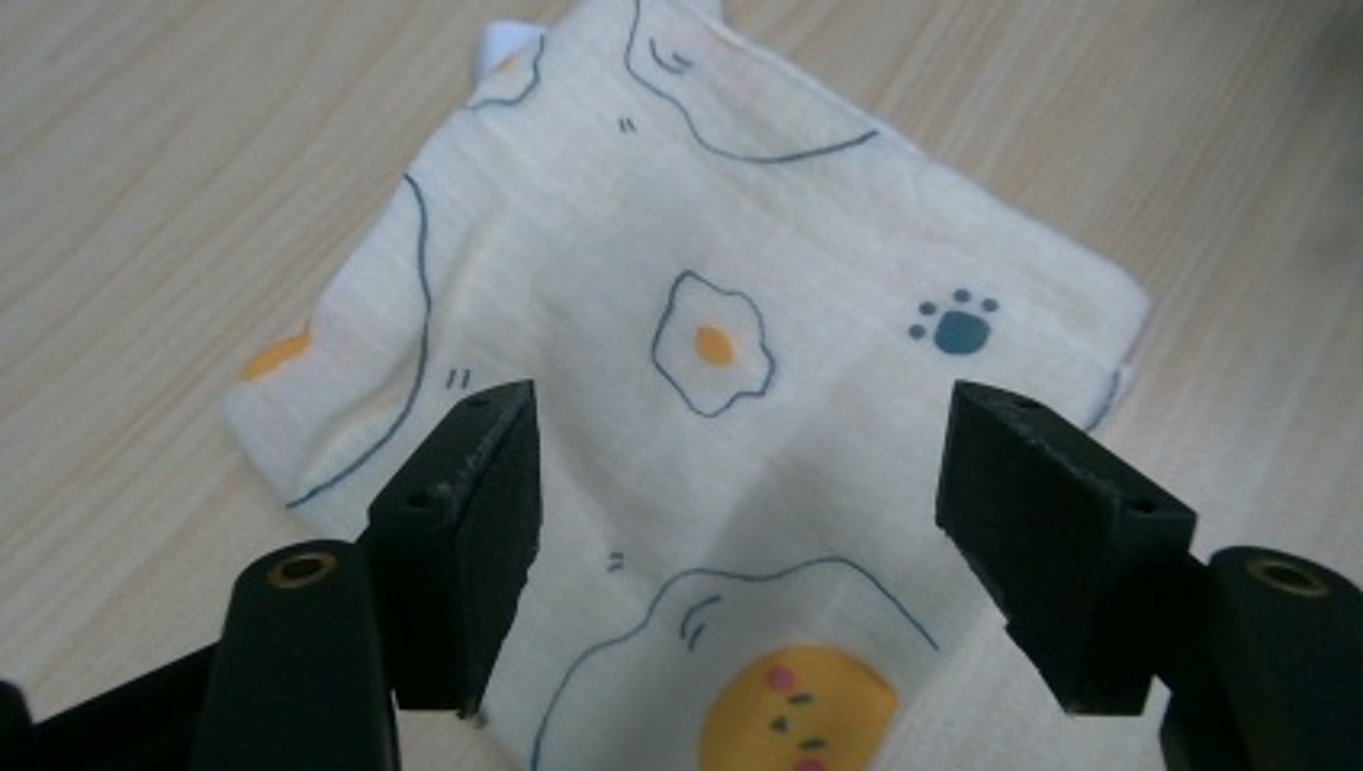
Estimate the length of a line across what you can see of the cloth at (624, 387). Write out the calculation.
True size: about 15.3 cm
Edge pixels: (374, 225), (975, 616)
Size in the image = sqrt((975 - 374)^2 + (616 - 225)^2) = 717 px
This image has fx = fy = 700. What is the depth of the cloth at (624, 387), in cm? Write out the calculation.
Depth = focal length * true size / size in the image = 700 * 15.3 / 717 = 14.9 cm
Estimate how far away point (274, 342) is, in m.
0.163
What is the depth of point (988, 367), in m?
0.143
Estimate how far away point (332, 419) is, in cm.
15.0
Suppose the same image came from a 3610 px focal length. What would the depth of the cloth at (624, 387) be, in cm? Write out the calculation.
Depth = focal length * true size / size in the image = 3610 * 15.3 / 717 = 77.0 cm
